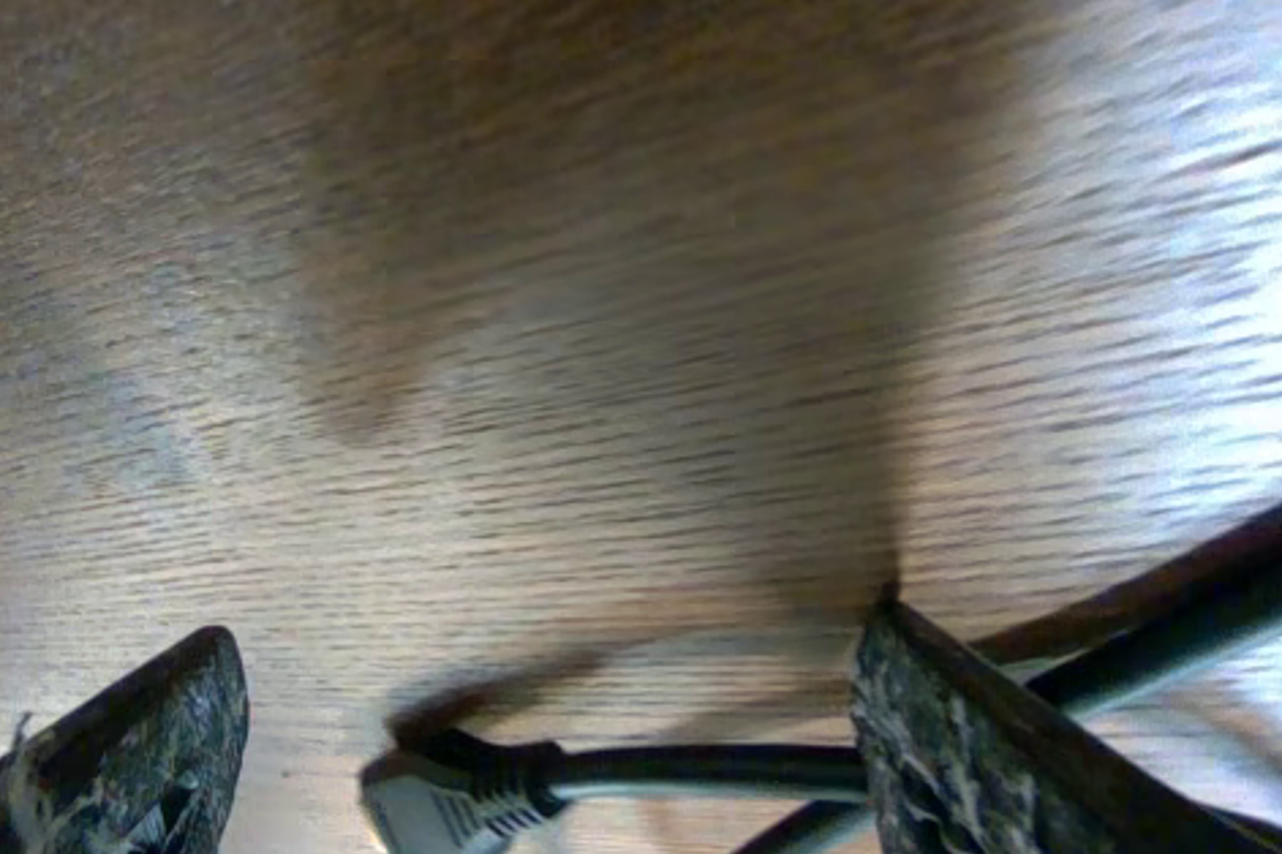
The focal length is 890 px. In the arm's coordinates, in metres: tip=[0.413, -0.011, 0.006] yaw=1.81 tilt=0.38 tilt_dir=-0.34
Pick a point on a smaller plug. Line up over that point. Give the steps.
Smaller plug: pixel (455, 792)
Spot straight below the gripper: (581, 571)
Gap right in the picture ≈ -0.018 m
Gap up in the picture ≈ -0.055 m
Picture right, in the arm's axes = (cos(yaw), sin(yaw)) = (cos(1.81), sin(1.81)) = (-0.237, 0.972)
Picture up, in the arm's axes = (-sin(yaw), cos(yaw)) = (-0.972, -0.237)
Move = gap right · picture right + gap up · picture up = -0.018 · (-0.237, 0.972) + (-0.055) · (-0.972, -0.237) = (0.058, -0.004) m
New position = tip + move = (0.413, -0.011) + (0.058, -0.004) = (0.471, -0.015) m
Length of the move = √(0.058² + (-0.004)²) = 0.058 m
Lined up to begin with (within 0.02 m)? 0.058 ≥ 0.02, so no
